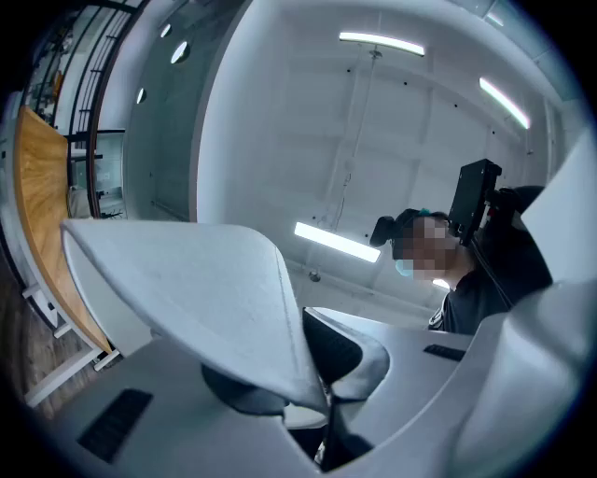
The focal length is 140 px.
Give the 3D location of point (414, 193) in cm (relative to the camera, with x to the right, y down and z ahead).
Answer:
(193.4, -76.0, 189.1)

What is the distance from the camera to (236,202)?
240.4cm

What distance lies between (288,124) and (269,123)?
1.156 ft

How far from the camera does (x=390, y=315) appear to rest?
237.2cm

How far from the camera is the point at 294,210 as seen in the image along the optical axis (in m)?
2.502

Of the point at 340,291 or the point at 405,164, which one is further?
the point at 340,291

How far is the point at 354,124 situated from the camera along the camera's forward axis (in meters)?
1.767

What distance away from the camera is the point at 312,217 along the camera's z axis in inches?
96.80

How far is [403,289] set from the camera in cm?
230.9

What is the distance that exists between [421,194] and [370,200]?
0.901 m

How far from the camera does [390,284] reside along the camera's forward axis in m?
2.356

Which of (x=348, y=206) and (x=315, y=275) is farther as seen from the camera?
(x=348, y=206)

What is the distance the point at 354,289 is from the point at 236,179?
2.946 meters

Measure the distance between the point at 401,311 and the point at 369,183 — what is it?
2662 mm

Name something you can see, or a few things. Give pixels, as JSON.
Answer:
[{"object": "grey wedge", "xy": [206, 300]}]

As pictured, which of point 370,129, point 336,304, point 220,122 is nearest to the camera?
point 220,122

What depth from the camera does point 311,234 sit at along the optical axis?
1.814 m

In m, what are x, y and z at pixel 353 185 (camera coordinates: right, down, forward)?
(0.909, -0.899, 2.168)
